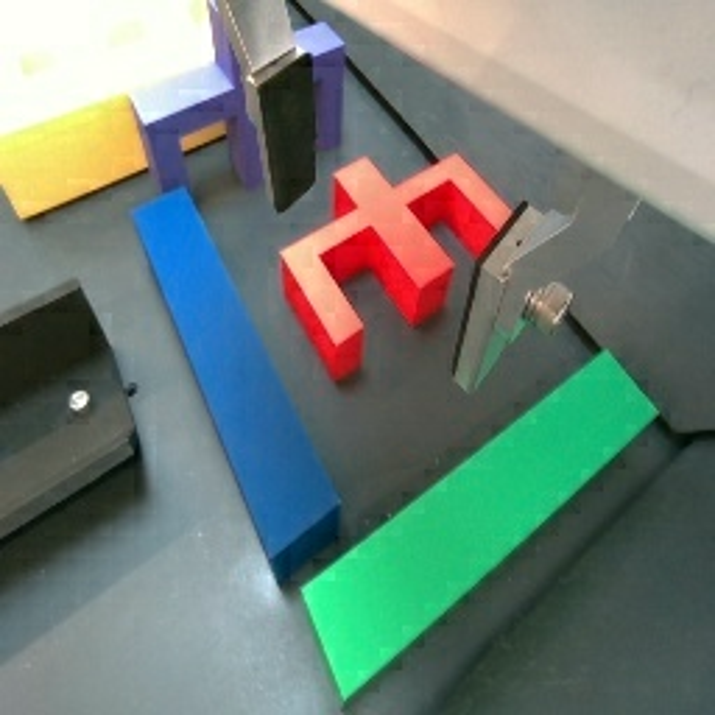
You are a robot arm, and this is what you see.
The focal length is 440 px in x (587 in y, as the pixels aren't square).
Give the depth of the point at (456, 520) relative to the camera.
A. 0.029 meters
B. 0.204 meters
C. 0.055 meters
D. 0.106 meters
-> B. 0.204 meters
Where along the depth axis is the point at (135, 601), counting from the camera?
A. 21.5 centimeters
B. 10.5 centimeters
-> A. 21.5 centimeters
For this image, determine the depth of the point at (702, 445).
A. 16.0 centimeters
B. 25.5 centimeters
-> B. 25.5 centimeters
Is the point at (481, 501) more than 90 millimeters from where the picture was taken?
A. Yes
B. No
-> A. Yes
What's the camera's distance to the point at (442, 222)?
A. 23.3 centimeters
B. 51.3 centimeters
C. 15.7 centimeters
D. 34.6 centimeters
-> D. 34.6 centimeters
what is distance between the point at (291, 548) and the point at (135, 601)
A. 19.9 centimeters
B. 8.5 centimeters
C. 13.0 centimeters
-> B. 8.5 centimeters
